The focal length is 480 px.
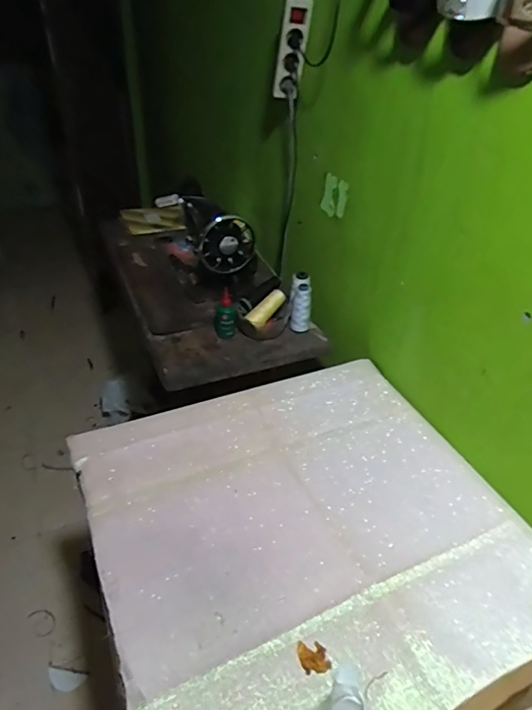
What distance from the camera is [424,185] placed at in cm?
75.0

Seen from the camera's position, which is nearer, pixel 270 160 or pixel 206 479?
pixel 206 479

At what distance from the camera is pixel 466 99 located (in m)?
0.651

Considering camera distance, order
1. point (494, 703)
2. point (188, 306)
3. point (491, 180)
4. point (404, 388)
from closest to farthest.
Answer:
1. point (494, 703)
2. point (491, 180)
3. point (404, 388)
4. point (188, 306)

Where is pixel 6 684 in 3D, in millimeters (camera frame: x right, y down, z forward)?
(-620, 787, 1146)

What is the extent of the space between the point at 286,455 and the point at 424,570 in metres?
0.271

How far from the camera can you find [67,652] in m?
1.202

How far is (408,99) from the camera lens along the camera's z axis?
759 millimetres

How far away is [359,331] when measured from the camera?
1019mm

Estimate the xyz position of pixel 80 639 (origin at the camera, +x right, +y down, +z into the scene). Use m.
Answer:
(-0.474, 0.724, 1.223)

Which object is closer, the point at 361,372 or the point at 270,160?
the point at 361,372

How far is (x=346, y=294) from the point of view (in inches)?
40.85

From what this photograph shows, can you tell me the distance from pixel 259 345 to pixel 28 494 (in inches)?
40.87

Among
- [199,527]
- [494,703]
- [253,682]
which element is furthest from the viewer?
[199,527]

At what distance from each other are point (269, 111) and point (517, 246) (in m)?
0.852

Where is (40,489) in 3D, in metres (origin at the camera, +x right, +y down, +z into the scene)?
(-0.746, 0.444, 1.589)

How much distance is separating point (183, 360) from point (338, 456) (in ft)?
1.307

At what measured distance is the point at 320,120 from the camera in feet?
3.154

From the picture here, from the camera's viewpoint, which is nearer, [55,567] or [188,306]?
[188,306]

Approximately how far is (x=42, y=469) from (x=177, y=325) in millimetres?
882

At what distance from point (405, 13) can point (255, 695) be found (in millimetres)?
910

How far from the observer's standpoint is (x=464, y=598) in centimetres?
63.4

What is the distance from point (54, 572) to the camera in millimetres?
1359
